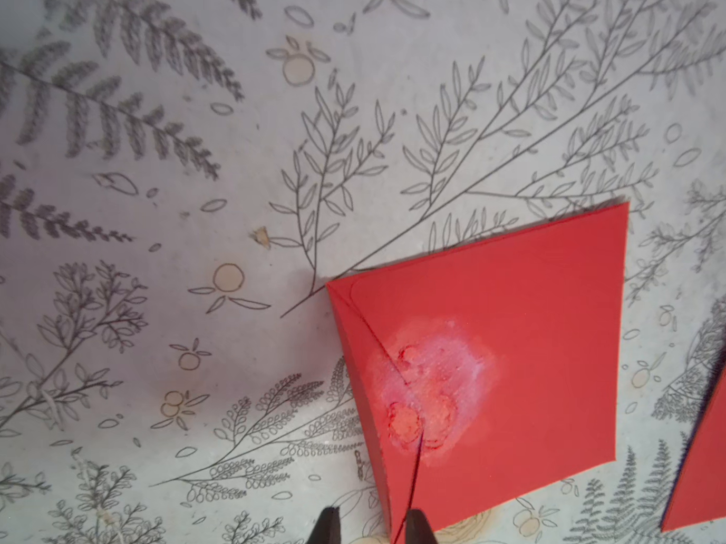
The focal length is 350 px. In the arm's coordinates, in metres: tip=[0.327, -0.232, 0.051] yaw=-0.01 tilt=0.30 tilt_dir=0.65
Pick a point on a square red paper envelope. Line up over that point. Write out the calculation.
Square red paper envelope: pixel (481, 329)
Where the gripper would land: (359, 442)
Error right in the image: about 0.044 m
Error up in the image: about 0.037 m
Image right, in the arm's axes = (cos(yaw), sin(yaw)) = (cos(-0.01), sin(-0.01)) = (1.000, -0.010)
Image up, in the arm's axes = (-sin(yaw), cos(yaw)) = (0.010, 1.000)
Move = error right * image right + error up * image up = 0.044 * (1.000, -0.010) + 0.037 * (0.010, 1.000) = (0.044, 0.037) m
Goal = tip + move = (0.327, -0.232) + (0.044, 0.037) = (0.371, -0.195) m
Distance to move = sqrt(0.044^2 + 0.037^2) = 0.057 m
Lined up before moving (within 0.02 m)? 0.057 >= 0.02, so no
